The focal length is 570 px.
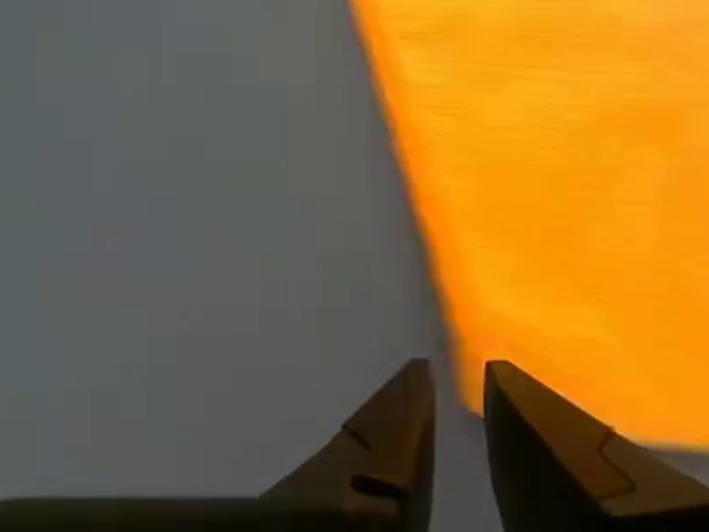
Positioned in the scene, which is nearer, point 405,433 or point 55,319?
point 405,433

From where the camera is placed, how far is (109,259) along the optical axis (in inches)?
6.52

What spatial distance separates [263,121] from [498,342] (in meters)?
0.095

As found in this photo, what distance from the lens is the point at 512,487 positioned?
0.083 m

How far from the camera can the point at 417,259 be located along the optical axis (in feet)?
0.481

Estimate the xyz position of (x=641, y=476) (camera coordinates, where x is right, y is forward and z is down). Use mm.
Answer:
(32, 59, 23)

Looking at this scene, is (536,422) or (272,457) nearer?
(536,422)

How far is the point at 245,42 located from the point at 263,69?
0.043 feet

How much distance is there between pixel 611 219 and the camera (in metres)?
0.137

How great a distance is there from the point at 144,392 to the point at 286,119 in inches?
3.38

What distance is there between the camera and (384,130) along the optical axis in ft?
0.527

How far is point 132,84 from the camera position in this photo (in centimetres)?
18.8

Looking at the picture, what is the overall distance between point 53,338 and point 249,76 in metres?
0.095

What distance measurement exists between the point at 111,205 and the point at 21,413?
2.43 inches

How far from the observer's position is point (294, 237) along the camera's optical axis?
15.6cm

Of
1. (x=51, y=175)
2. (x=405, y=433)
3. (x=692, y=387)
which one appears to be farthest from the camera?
(x=51, y=175)

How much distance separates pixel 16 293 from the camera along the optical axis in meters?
0.168

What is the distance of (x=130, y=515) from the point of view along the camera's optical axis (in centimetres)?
3.5

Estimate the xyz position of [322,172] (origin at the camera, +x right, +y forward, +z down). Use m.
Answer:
(-0.008, 0.161, -0.026)

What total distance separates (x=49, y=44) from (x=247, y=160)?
0.089 m

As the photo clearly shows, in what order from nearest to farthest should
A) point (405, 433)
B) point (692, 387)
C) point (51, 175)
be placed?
point (405, 433) < point (692, 387) < point (51, 175)

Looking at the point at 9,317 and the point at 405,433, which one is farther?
the point at 9,317

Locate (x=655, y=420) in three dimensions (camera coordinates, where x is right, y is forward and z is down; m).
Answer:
(0.068, 0.121, 0.035)
